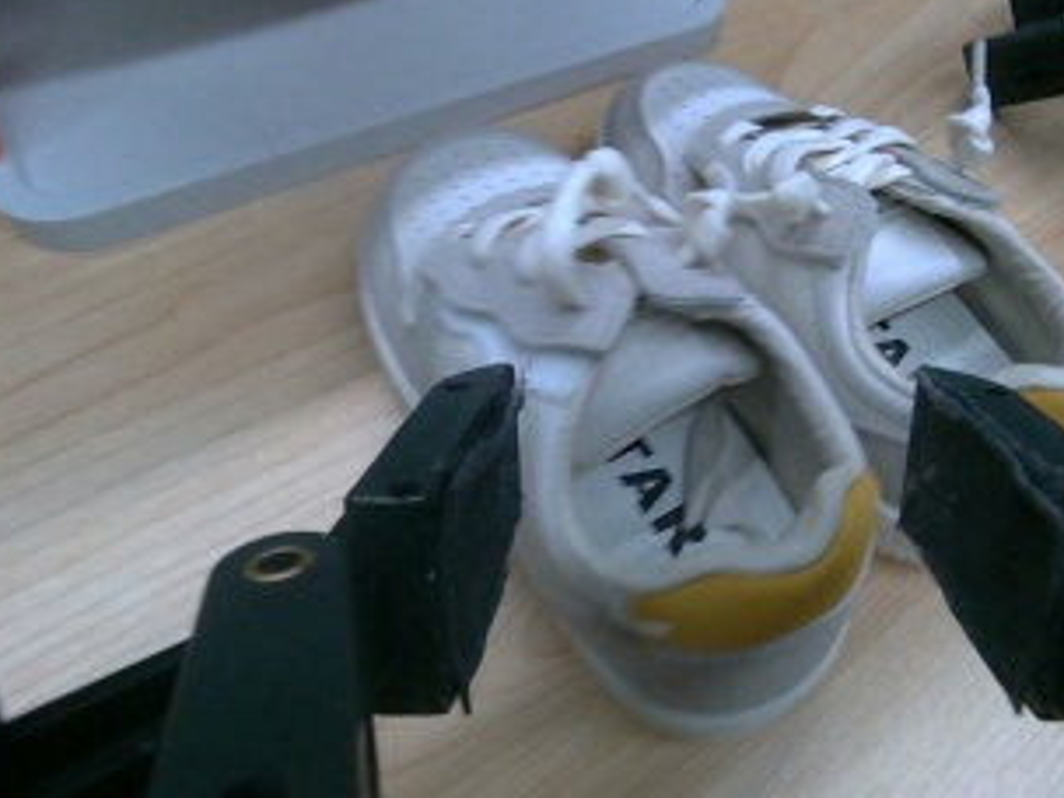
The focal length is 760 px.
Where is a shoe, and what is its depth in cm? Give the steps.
Pixel: (698, 491)
Edges: (441, 143), (815, 681)
Apparent size = sqrt((815 - 441)^2 + (681 - 143)^2) = 655 px
Actual size ≈ 15.7 cm
Depth = focal length * actual size / apparent size = 760 * 15.7 / 655 = 18.2 cm
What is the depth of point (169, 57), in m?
0.241
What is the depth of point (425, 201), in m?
0.181
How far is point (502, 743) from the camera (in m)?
0.160
